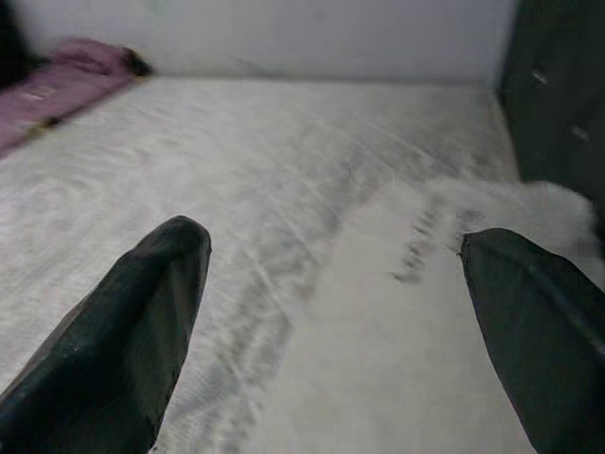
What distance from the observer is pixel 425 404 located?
10.67 inches

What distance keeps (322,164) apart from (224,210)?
0.249m

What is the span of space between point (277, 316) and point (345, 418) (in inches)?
10.72

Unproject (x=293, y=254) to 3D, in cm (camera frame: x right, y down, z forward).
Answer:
(-1.5, 4.6, 64.3)

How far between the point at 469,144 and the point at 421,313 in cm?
65.8

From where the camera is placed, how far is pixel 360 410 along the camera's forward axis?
28.5cm

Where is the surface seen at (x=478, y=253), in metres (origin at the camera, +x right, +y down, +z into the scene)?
(0.045, 0.007, 0.098)

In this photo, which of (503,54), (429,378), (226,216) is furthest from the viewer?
(503,54)

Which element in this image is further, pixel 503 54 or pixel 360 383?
pixel 503 54

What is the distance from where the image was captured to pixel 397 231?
424 millimetres

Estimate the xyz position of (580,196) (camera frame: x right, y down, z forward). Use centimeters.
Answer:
(33.1, -3.6, 45.9)

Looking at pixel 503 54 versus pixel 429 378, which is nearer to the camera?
pixel 429 378

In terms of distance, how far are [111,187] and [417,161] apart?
0.674 m

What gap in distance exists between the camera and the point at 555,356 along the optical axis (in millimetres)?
69

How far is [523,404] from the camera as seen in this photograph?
8.0 centimetres

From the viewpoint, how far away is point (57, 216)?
0.787m

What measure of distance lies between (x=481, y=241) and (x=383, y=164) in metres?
0.764

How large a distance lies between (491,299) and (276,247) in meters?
0.574

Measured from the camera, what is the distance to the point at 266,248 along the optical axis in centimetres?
65.8

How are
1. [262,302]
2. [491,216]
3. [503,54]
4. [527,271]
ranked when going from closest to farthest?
[527,271] → [491,216] → [262,302] → [503,54]

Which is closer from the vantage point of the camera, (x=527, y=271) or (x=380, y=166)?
(x=527, y=271)

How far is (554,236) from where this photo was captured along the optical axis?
1.289 feet

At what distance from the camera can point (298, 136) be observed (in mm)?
970
